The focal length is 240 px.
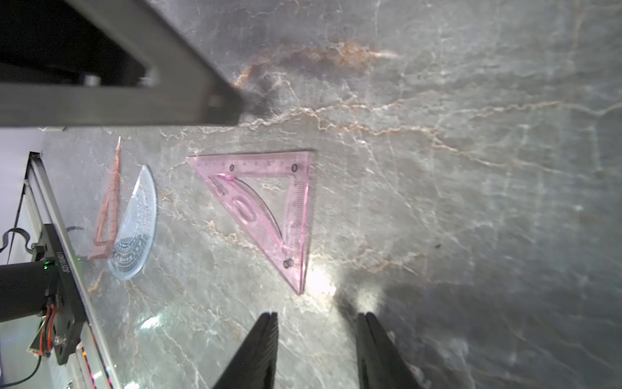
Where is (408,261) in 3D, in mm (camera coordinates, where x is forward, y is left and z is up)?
(101, -40, -26)

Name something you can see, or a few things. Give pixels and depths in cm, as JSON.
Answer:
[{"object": "bluish protractor", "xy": [136, 226], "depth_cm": 22.5}, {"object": "pink-purple triangle ruler", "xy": [288, 205], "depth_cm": 13.4}]

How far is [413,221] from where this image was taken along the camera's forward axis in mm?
101

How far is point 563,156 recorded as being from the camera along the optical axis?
0.256 feet

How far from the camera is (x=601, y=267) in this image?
72 mm

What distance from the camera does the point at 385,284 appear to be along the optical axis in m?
0.105

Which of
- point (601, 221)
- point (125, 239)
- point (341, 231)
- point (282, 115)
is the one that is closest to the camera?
point (601, 221)

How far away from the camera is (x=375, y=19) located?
0.377 ft

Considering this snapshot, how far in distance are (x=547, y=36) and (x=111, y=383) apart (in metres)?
0.375

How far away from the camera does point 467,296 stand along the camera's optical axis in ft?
0.292

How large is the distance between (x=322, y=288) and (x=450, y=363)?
5.7cm

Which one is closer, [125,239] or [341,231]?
[341,231]

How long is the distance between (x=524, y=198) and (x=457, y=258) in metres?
0.029

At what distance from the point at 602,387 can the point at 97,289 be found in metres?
0.375

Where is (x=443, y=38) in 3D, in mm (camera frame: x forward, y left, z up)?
(98, -55, 60)

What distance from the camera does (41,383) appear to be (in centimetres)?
32.7

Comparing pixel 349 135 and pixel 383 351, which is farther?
pixel 349 135

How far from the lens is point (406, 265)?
0.332ft
